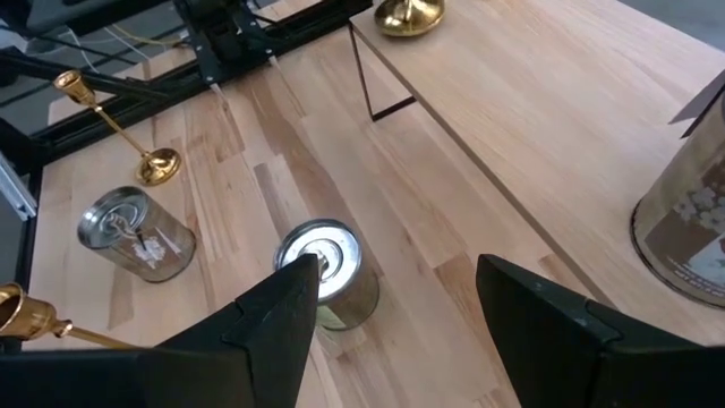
How far is the silver holder at (329, 272) from where the picture was taken? Tell me briefly.
Somewhere near 0.296 meters.
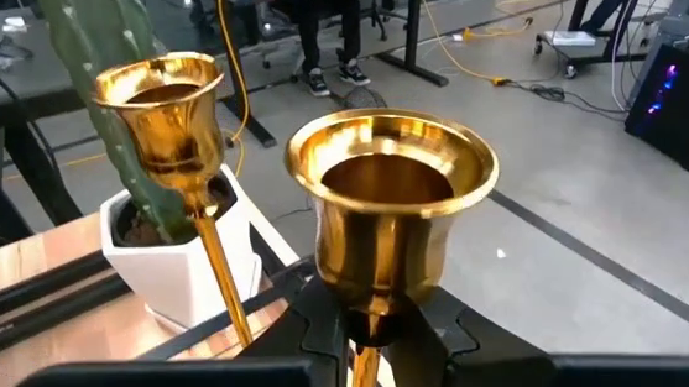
How far is the spot at (679, 244) from where the picture was taken? Tell me briefly.
Somewhere near 1.781 meters.
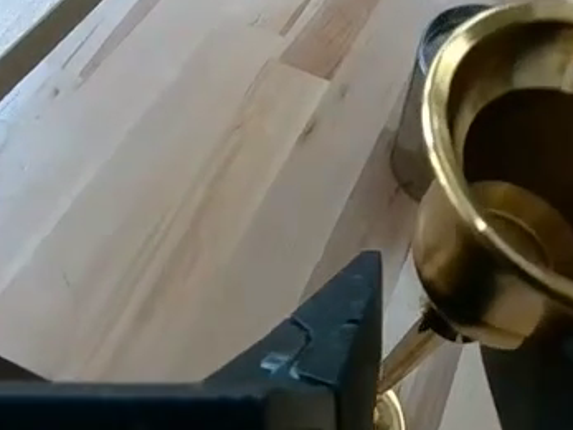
How far is the spot at (189, 209) from where the picture was taken? Tell me briefly.
Somewhere near 0.314 meters.
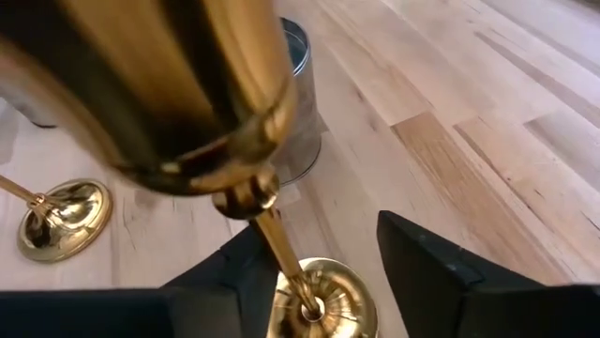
How far is the slim stem at (277, 246) from where the picture was taken? Tell me briefly.
Somewhere near 0.079 meters.
